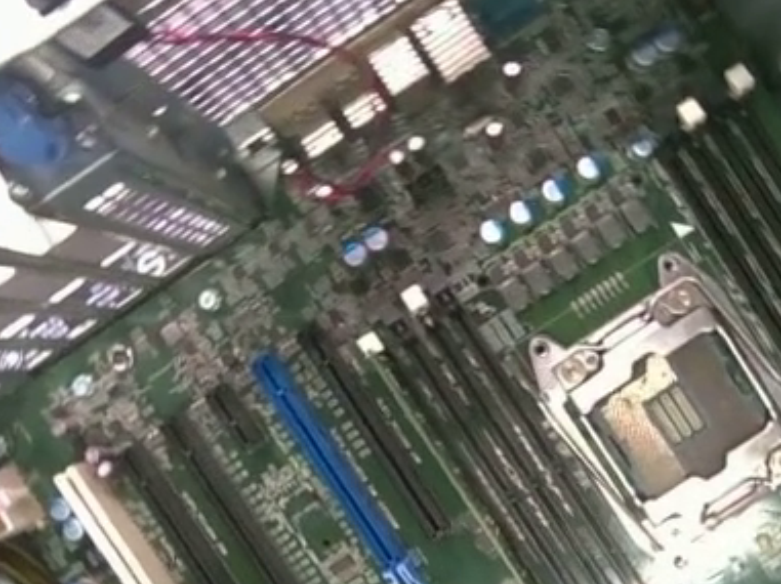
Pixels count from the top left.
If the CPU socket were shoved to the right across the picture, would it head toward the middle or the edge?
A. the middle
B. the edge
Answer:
B.
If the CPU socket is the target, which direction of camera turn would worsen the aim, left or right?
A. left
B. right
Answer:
A.
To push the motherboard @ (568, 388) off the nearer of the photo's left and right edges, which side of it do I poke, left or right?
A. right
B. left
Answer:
B.
